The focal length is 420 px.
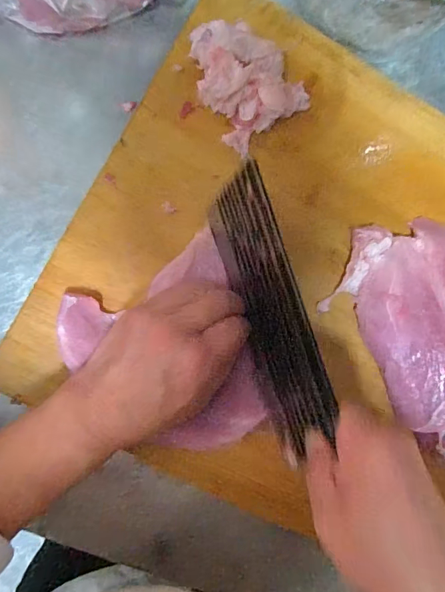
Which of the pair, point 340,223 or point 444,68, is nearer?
point 340,223

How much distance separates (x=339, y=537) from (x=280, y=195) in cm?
23.8

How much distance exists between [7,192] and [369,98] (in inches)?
11.83

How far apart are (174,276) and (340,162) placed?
0.550 ft

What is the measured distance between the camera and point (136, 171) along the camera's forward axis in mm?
312

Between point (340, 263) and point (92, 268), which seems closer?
point (92, 268)

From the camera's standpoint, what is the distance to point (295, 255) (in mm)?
340

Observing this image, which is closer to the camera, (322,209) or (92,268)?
(92,268)

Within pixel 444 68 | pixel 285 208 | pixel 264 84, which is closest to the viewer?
pixel 264 84

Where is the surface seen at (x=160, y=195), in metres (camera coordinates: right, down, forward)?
(-0.046, -0.075, 0.316)

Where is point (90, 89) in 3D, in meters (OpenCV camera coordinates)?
(-0.108, -0.168, 0.342)

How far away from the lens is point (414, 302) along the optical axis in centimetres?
32.1

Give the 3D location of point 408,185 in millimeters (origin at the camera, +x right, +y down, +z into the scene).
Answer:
(158, -95, 358)

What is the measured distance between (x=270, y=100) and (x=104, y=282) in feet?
0.59

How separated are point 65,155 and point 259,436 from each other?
0.873 ft

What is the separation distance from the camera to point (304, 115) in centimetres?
33.9

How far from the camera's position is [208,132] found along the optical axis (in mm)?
323

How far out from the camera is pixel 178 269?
12.10 inches

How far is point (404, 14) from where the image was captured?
0.999 feet

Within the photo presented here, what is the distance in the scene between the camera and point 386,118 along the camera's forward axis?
35.4cm

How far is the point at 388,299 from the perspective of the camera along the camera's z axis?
324mm

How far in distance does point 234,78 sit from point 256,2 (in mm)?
94

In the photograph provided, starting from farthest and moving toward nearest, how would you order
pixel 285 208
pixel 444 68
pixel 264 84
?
pixel 444 68, pixel 285 208, pixel 264 84
